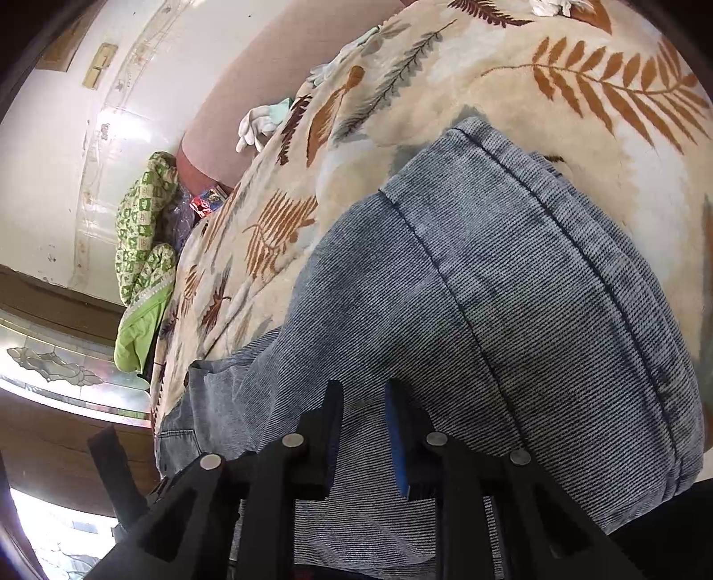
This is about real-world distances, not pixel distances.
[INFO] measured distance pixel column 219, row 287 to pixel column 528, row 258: 40.1 cm.
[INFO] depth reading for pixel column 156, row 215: 58.4 cm.
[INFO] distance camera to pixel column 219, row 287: 37.6 cm.
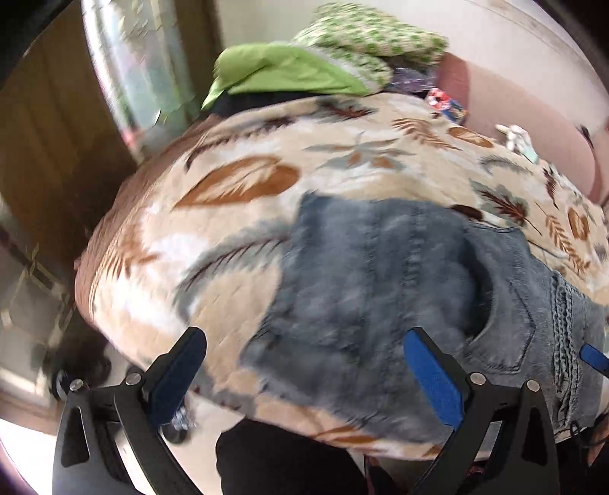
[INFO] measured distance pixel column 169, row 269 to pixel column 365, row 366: 20.3 cm.
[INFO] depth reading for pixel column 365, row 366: 13.2 cm.
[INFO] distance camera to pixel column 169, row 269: 21.4 cm.
